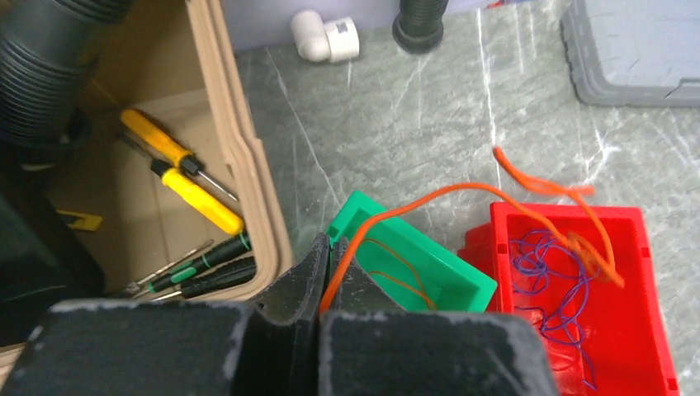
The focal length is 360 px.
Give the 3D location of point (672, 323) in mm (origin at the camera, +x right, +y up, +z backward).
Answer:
(301, -115, -329)

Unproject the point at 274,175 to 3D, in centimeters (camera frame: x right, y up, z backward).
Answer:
(-7.0, 2.3, -33.5)

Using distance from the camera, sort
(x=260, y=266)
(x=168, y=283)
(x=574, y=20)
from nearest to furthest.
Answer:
(x=260, y=266), (x=168, y=283), (x=574, y=20)

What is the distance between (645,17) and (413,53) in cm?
23.4

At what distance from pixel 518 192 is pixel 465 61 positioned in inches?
6.00

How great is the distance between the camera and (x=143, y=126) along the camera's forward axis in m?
0.31

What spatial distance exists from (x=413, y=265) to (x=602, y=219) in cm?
14.8

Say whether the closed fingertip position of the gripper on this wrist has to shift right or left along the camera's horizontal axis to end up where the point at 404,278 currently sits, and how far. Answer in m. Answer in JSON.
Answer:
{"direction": "right", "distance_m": 0.055}

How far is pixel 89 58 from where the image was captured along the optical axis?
0.21m

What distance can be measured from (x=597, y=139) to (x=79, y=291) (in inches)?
18.97

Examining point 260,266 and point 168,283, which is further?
point 168,283

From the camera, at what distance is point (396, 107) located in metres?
0.36

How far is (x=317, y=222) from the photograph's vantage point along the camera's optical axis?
327 mm

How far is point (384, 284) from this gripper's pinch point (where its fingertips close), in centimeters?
17.7

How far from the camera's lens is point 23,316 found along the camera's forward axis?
221mm

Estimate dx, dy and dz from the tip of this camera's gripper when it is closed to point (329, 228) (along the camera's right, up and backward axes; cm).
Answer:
(-0.7, -0.2, -9.7)

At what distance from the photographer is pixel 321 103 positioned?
1.171ft

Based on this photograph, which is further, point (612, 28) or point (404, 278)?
point (612, 28)

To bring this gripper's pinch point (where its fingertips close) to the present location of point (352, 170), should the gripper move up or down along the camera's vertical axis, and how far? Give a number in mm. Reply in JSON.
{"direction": "up", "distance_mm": 46}

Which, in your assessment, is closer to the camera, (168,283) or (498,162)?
(168,283)

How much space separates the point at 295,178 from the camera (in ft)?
1.10

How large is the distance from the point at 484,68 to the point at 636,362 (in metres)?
0.30

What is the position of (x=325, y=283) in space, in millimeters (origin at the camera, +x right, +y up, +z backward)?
(-6, -23, -98)

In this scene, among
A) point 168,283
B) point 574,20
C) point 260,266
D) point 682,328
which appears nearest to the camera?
point 260,266

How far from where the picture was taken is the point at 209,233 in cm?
31.1

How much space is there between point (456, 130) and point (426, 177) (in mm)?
62

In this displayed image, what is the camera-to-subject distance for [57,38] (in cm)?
19.1
